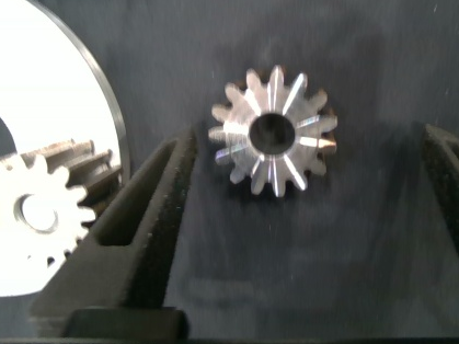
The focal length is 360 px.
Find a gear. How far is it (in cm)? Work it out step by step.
Position in the image: (256, 115)
Edges: (266, 181), (281, 70)
Apparent size = √((281 - 266)² + (181 - 70)²) = 112 px
Real size ≈ 3.7 cm
Depth = focal length × real size / apparent size = 360 × 3.7 / 112 = 11.9 cm
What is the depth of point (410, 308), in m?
0.154
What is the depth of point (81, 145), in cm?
13.4
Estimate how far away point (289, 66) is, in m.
0.133
